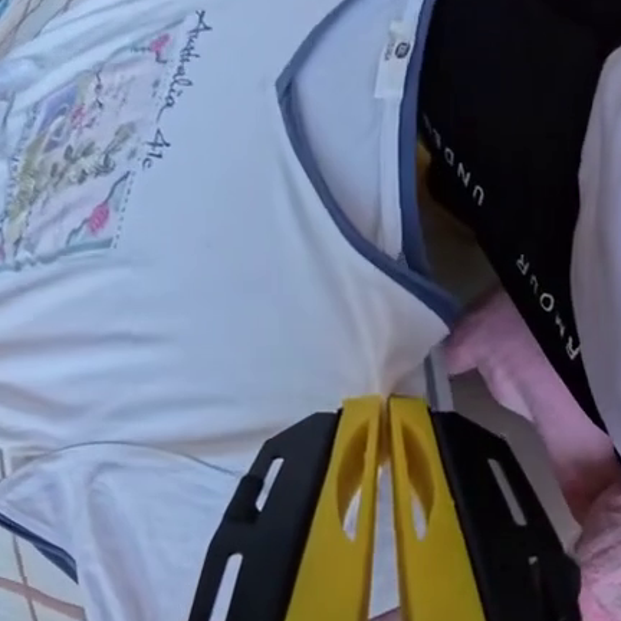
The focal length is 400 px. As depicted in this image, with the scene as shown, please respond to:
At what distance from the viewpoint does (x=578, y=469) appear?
314 millimetres

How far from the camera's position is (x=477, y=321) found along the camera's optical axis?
1.279ft

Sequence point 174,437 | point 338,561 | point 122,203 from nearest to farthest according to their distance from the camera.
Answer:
point 338,561, point 174,437, point 122,203

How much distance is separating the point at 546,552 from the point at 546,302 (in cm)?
20.7

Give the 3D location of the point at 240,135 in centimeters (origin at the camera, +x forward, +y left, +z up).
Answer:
(25.2, 4.6, 11.2)

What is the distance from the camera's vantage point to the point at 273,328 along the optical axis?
0.213 meters

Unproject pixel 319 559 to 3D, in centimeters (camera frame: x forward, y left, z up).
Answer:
(6.7, -0.1, -4.7)

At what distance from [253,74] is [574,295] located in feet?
0.823

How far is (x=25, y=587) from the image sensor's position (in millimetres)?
277

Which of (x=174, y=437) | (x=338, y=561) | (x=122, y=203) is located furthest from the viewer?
(x=122, y=203)

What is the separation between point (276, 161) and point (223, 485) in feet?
0.608

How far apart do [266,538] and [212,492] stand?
14.3 centimetres

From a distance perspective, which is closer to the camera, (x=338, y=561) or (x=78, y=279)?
(x=338, y=561)

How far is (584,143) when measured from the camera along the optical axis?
186 mm

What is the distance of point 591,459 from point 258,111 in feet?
1.300

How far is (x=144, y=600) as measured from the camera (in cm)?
20.3

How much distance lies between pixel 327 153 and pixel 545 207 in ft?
0.439

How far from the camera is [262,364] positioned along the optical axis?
0.207 m

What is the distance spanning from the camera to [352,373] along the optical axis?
0.667 feet

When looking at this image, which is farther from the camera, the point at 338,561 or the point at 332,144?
the point at 332,144

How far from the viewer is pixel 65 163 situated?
315mm

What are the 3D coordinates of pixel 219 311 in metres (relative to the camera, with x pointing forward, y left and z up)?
(0.222, 0.050, 0.001)

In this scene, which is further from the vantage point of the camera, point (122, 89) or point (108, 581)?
point (122, 89)
